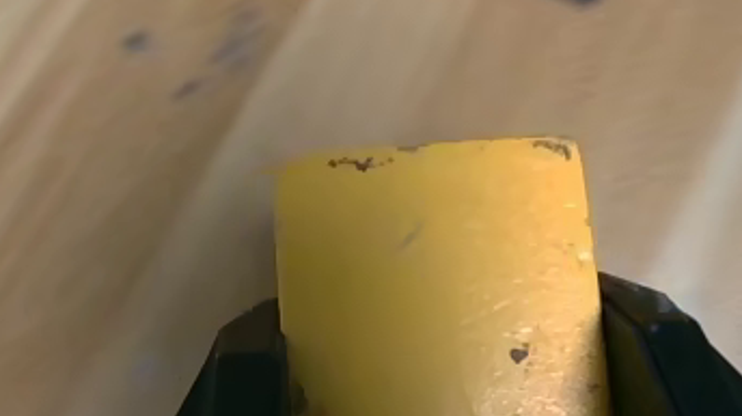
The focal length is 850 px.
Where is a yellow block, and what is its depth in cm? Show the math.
Location: (438, 283)
Endpoints: (281, 302), (595, 283)
Apparent size = sqrt((595 - 281)^2 + (302 - 283)^2) = 315 px
True size: about 4.0 cm
Depth = focal length * true size / apparent size = 850 * 4.0 / 315 = 10.8 cm
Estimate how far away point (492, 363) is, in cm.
10.7
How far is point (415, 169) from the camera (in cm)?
11.1
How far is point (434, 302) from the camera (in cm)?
10.9
